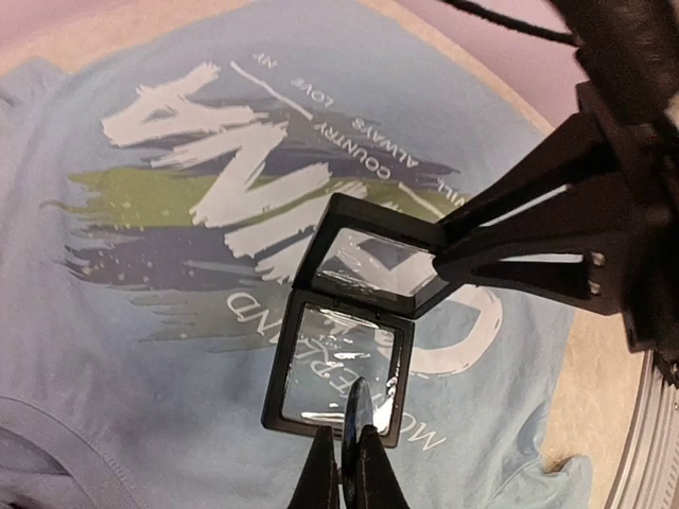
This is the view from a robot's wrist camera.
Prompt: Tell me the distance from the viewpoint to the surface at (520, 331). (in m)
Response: roughly 0.264 meters

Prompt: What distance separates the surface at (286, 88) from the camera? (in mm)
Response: roughly 308 millimeters

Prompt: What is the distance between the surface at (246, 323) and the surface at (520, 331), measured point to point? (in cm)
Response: roughly 20.2 centimeters

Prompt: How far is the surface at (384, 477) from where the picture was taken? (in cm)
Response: roughly 6.7 centimeters

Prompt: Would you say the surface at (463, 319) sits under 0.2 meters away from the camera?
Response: nope

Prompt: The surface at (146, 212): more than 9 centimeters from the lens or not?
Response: yep

